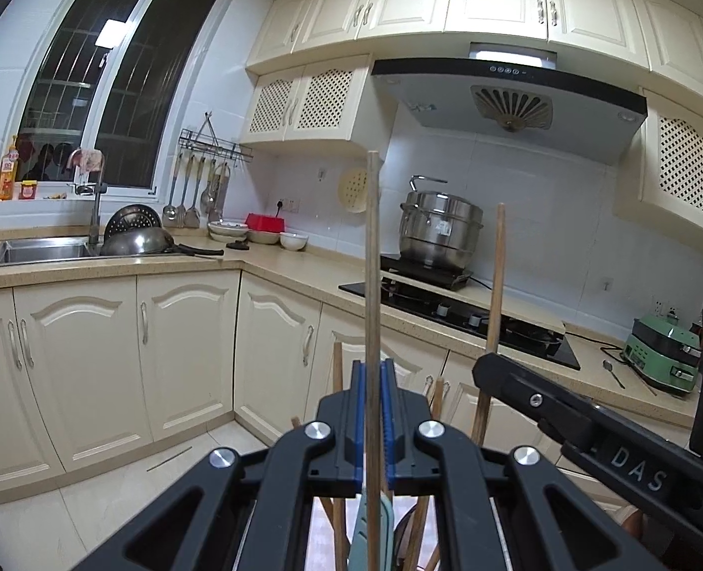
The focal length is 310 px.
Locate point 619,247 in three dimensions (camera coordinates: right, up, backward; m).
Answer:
(1.067, 0.162, -0.880)

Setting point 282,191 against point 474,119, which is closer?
point 474,119

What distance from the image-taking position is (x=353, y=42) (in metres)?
0.989

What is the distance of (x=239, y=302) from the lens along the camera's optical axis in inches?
45.53

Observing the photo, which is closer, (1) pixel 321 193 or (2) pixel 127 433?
(2) pixel 127 433

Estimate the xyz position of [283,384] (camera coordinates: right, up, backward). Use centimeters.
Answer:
(-25.4, -36.4, -107.4)

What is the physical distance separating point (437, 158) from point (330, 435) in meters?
1.406

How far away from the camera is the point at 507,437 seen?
25.81 inches

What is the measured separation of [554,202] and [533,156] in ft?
0.707

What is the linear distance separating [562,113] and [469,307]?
0.742 m

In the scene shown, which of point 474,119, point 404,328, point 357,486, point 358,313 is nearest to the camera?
point 357,486

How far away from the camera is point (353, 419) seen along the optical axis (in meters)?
0.086

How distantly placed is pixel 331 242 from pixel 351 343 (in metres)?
0.824

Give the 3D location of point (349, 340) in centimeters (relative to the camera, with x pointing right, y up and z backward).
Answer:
(-0.7, -16.3, -89.9)

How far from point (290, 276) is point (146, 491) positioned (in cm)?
98.7

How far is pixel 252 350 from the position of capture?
1.146m

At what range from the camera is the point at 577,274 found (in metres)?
0.994

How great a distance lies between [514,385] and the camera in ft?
0.359

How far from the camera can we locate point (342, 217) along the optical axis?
1560 millimetres

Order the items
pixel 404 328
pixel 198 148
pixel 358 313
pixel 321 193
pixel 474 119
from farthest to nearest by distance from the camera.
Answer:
pixel 321 193
pixel 198 148
pixel 474 119
pixel 358 313
pixel 404 328

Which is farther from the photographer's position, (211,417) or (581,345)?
(211,417)

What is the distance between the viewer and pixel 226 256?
3.681 ft

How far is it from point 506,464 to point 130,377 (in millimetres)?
1113
